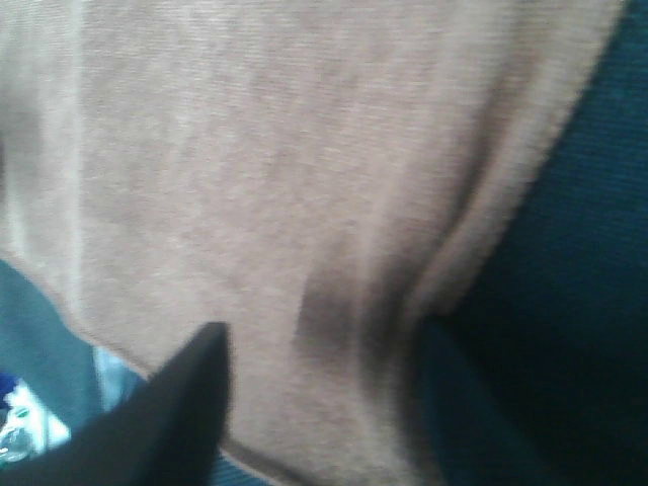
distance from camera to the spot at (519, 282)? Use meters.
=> 0.105 meters
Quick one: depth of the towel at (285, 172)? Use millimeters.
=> 141 millimeters
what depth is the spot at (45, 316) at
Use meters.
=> 0.257 meters
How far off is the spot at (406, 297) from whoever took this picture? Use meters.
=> 0.122 meters
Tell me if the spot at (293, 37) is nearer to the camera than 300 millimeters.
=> yes
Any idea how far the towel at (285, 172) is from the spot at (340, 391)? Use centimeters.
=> 6.2 centimeters
